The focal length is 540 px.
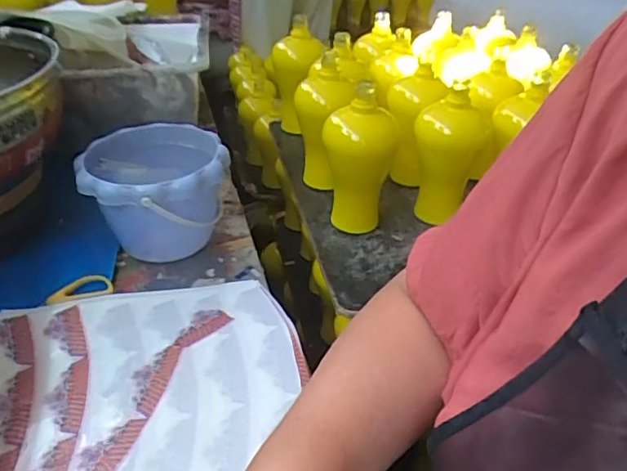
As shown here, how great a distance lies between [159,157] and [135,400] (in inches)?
11.93

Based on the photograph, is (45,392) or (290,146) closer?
(45,392)

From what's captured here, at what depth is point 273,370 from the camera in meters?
0.487

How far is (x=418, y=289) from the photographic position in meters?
0.371

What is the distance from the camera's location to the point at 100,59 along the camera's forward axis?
78.1cm

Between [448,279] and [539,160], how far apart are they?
106mm

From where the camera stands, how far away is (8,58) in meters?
0.665

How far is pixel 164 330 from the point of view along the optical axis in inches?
20.64

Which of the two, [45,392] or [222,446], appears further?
[45,392]

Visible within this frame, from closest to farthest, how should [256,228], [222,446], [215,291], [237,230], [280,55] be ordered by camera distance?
[222,446] → [215,291] → [237,230] → [280,55] → [256,228]

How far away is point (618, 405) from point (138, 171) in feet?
1.853

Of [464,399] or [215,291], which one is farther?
[215,291]

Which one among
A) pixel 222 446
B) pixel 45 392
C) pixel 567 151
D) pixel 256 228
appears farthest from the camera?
pixel 256 228

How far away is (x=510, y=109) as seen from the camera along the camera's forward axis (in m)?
0.768

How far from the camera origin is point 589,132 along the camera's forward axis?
0.234m

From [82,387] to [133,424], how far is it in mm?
68

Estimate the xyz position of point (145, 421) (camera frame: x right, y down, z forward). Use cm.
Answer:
(-13.6, 15.0, 44.0)

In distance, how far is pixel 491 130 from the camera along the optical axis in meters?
0.746

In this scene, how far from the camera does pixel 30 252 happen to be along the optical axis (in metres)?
0.625

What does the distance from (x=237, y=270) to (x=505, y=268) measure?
381 mm

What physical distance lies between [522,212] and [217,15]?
205.8 cm

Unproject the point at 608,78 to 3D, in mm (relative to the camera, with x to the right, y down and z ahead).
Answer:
(125, -67, 231)

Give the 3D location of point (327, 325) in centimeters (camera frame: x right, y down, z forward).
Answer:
(2.5, 15.6, 93.9)
